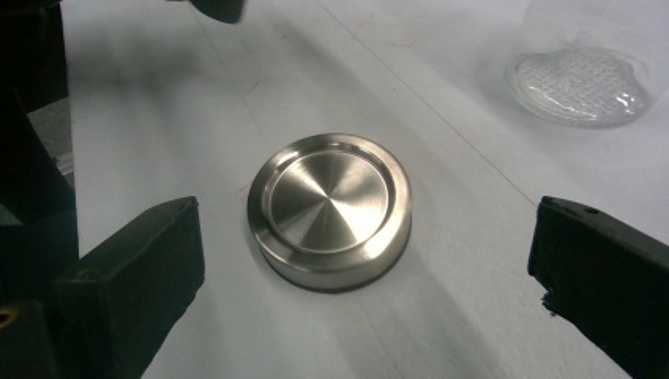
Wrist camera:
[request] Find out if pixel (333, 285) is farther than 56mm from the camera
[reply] Yes.
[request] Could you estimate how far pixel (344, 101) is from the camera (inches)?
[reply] Roughly 8in.
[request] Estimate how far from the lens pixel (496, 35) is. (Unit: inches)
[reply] Roughly 9in.
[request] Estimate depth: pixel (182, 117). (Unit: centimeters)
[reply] Roughly 21cm.
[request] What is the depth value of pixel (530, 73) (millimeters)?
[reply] Roughly 205mm.
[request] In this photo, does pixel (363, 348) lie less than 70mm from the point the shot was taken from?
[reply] No.
